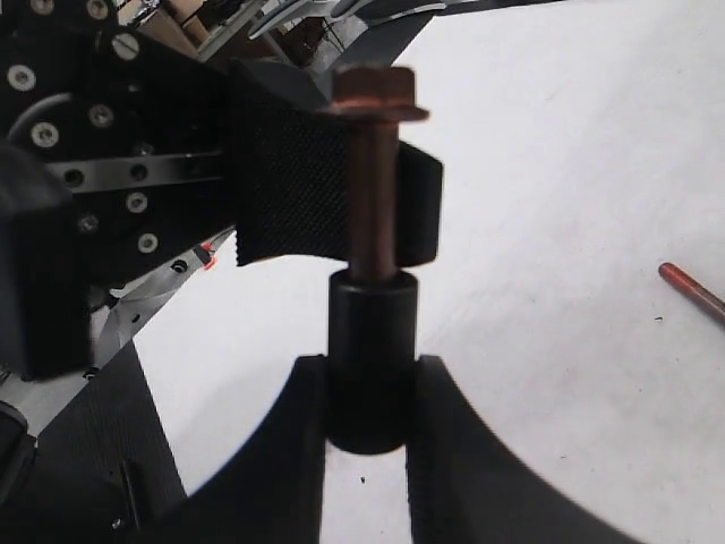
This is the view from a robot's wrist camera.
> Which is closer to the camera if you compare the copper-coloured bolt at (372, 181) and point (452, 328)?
copper-coloured bolt at (372, 181)
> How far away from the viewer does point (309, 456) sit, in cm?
9
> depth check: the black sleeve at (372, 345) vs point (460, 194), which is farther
point (460, 194)
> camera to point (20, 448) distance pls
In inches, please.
17
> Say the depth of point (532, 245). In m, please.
0.40
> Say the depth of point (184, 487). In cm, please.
46
